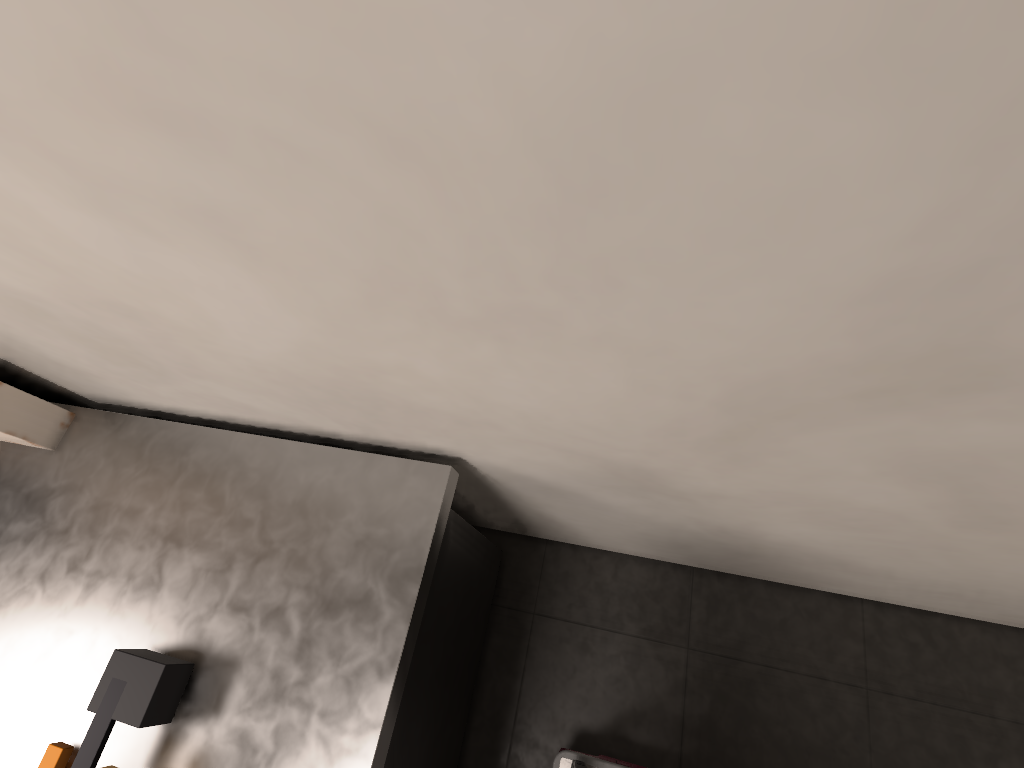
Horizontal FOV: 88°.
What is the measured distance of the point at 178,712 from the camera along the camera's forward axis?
3.236 feet

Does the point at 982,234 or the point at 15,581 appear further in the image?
the point at 15,581

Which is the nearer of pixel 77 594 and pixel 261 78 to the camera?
pixel 261 78

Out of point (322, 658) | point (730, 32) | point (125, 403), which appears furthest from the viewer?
point (125, 403)

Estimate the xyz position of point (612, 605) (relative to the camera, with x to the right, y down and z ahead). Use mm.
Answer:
(335, 738, 1771)

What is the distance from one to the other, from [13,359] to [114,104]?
1133 millimetres

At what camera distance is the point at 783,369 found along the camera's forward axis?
55.8cm

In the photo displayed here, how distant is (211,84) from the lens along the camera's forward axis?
377 millimetres

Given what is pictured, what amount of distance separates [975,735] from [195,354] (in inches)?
84.73

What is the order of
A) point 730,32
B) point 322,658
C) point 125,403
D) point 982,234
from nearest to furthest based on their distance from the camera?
1. point 730,32
2. point 982,234
3. point 322,658
4. point 125,403

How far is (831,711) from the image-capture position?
1.543m

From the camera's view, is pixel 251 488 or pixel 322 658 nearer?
pixel 322 658

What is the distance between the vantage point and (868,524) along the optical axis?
0.971 meters

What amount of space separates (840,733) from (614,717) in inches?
24.95

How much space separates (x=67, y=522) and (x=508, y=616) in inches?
49.71

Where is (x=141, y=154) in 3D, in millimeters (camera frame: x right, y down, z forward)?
(-322, -200, 462)

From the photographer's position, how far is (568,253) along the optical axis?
1.516 ft

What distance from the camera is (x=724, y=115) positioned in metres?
0.318

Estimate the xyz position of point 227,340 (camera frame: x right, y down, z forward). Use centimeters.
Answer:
(-43.6, -6.7, 81.5)

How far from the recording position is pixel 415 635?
3.326ft

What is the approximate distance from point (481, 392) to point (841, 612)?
1532mm

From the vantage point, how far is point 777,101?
0.303 meters

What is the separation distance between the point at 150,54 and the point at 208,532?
3.370ft
